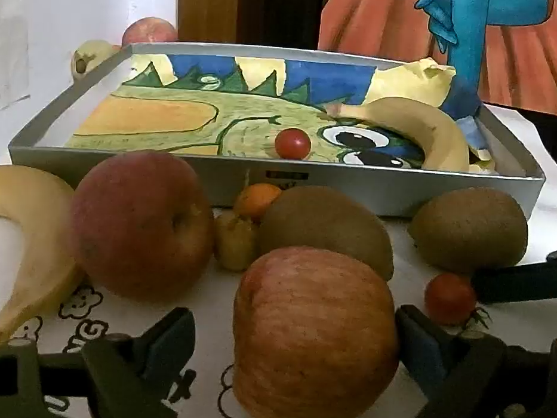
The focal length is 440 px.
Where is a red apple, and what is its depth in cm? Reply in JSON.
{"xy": [141, 213], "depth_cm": 16.8}
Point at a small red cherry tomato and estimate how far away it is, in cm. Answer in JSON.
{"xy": [449, 294], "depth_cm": 19.8}
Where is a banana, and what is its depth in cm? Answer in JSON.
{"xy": [28, 197], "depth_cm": 21.8}
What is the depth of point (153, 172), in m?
0.18
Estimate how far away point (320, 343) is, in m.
0.13
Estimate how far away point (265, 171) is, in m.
0.25
